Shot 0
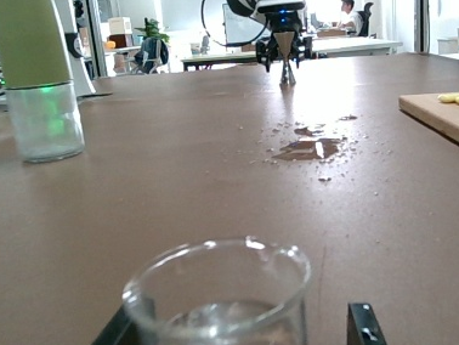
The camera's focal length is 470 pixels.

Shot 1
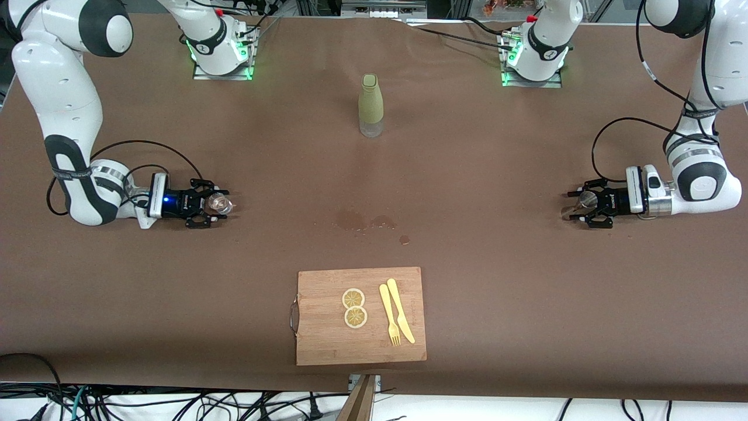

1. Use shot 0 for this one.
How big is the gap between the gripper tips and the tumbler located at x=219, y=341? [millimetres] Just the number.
13
